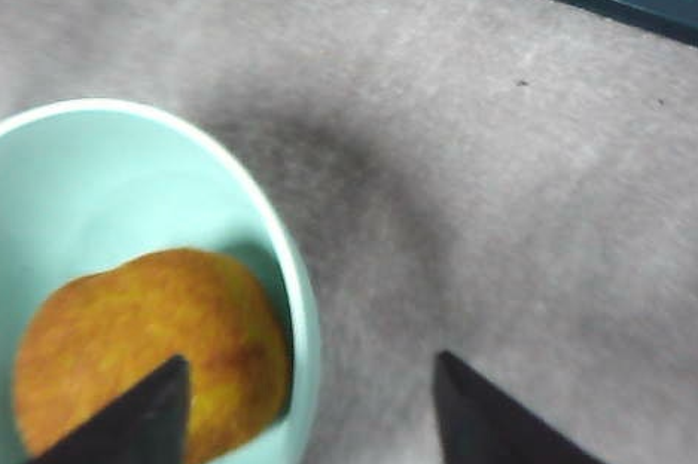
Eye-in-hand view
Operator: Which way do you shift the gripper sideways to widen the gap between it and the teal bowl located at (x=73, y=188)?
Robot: right
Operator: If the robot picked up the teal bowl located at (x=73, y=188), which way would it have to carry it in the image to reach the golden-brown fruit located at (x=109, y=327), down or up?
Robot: down
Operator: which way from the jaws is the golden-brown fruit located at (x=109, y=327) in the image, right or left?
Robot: left
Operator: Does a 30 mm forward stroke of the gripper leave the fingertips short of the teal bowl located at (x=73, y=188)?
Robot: Yes.
